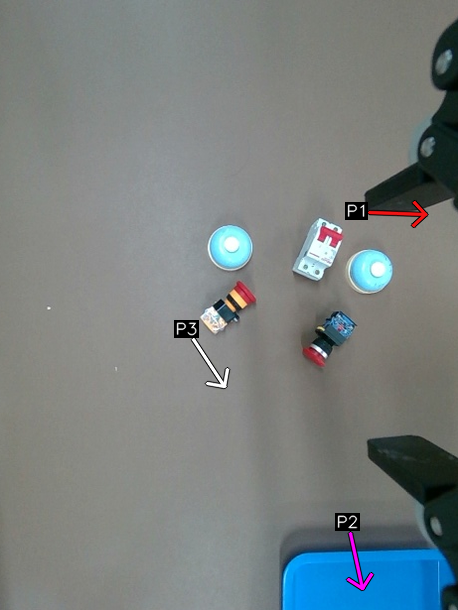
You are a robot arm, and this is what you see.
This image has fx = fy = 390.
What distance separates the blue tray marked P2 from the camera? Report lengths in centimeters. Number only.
56.1
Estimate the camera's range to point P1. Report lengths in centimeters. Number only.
57.5
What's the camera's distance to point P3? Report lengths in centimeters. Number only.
55.6
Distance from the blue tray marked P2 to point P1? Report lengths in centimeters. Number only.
56.3
